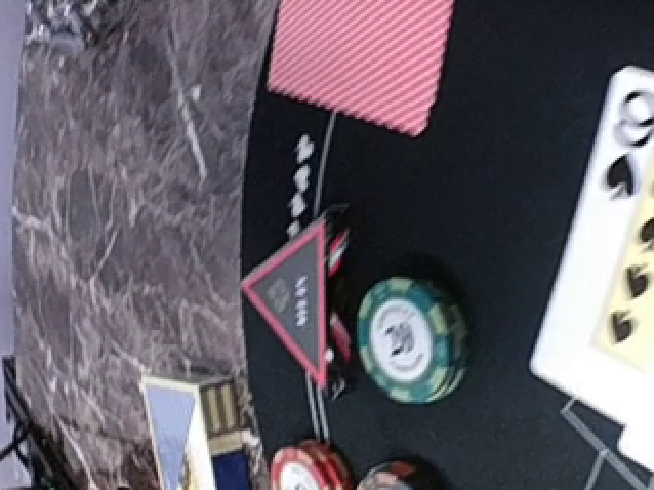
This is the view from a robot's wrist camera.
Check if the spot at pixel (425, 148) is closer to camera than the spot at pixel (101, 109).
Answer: yes
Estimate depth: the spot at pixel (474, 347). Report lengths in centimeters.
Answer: about 21.0cm
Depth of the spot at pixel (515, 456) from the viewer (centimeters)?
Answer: about 20.1cm
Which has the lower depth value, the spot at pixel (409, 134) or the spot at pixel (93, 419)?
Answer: the spot at pixel (409, 134)
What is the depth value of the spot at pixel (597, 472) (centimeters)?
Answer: about 17.9cm
